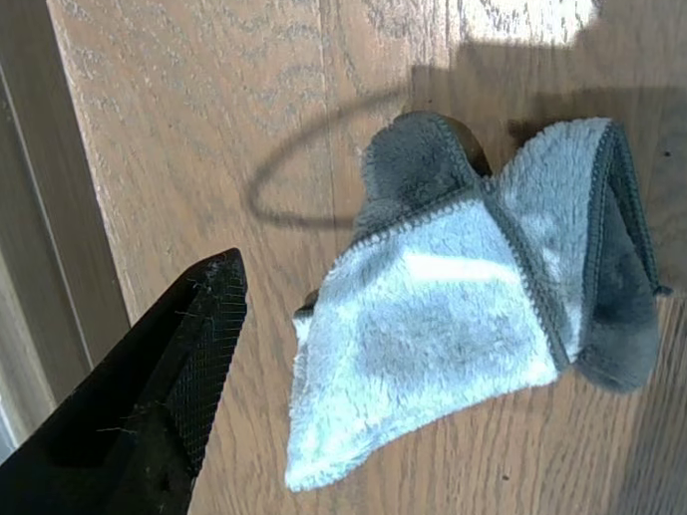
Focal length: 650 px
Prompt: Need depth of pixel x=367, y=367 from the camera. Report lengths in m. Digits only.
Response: 0.211

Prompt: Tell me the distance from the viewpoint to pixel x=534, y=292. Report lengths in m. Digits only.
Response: 0.198

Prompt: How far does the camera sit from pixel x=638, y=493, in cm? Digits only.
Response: 29.9

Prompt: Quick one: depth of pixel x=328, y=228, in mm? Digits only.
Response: 287

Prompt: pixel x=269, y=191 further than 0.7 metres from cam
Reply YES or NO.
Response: NO

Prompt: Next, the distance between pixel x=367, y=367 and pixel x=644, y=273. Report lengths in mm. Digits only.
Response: 107

